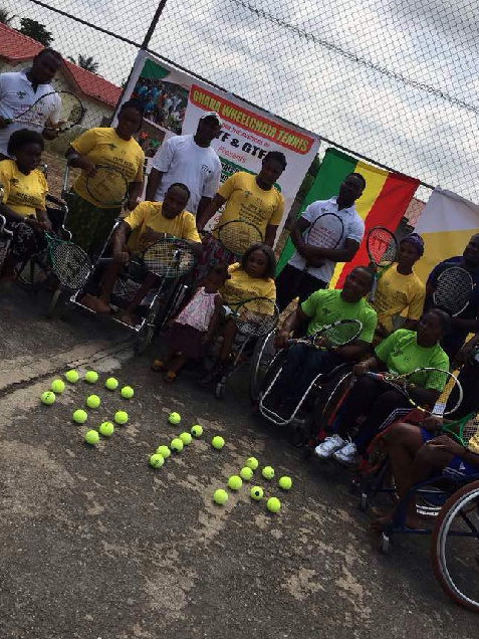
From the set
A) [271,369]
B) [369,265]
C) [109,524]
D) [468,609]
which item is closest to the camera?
[109,524]

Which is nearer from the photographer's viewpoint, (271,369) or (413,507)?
(413,507)

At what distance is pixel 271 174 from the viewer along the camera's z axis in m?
6.03

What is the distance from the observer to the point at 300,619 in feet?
10.6

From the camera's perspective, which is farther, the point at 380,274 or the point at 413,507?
the point at 380,274

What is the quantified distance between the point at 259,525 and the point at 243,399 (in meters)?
1.97

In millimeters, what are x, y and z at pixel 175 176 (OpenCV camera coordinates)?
(-612, -1364, 6185)

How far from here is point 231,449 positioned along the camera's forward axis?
15.4 feet

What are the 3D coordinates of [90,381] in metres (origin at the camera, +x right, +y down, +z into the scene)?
(-1.05, 0.43, 4.66)

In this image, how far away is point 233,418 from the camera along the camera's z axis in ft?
17.4

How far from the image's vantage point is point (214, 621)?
293cm

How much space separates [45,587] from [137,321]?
3.26 metres

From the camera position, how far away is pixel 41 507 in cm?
309

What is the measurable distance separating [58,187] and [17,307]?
24.4 feet

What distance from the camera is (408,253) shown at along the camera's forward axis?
224 inches

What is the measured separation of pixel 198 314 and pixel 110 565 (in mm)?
2680

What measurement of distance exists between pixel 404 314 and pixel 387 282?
1.09ft

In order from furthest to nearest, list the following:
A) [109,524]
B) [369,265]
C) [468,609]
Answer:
1. [369,265]
2. [468,609]
3. [109,524]

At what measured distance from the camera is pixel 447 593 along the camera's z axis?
3.96 metres

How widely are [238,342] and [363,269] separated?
1192 mm

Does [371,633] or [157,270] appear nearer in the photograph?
[371,633]

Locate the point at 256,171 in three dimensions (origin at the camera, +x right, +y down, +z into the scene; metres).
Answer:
(0.19, -1.67, 7.31)

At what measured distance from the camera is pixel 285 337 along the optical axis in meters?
5.19
